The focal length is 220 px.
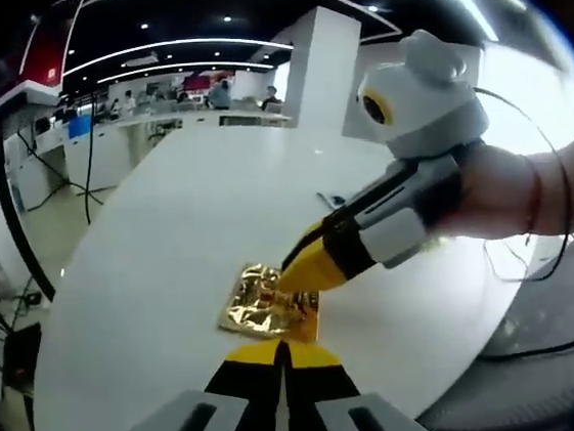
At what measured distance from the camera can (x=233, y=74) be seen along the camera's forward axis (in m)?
4.23

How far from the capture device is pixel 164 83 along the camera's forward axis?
12.661 ft

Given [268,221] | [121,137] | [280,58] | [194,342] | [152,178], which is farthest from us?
[280,58]

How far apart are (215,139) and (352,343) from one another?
2.214 ft

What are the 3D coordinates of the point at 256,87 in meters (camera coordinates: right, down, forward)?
(-0.709, -3.082, 4.489)

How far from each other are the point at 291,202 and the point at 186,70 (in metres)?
5.94

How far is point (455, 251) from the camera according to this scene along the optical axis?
241mm

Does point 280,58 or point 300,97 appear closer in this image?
point 300,97

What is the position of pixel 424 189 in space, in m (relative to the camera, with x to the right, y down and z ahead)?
(0.068, -0.015, 0.091)

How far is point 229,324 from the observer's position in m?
0.12

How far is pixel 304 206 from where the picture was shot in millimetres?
282

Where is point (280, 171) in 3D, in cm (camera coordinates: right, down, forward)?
(-1.1, -8.2, 39.9)

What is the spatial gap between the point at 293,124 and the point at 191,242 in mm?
2826

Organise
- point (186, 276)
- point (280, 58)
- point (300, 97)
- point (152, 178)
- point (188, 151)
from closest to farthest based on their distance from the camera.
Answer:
point (186, 276), point (152, 178), point (188, 151), point (300, 97), point (280, 58)

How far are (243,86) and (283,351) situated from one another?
5.45m

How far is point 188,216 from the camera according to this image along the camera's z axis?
0.745 ft

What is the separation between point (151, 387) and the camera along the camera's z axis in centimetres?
7.2

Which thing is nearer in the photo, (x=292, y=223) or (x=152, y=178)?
(x=292, y=223)

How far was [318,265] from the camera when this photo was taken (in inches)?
4.75

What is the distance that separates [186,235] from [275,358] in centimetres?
15.6

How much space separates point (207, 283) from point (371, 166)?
559 mm

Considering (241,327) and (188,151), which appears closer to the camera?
(241,327)

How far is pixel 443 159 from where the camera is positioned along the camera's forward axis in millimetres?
91
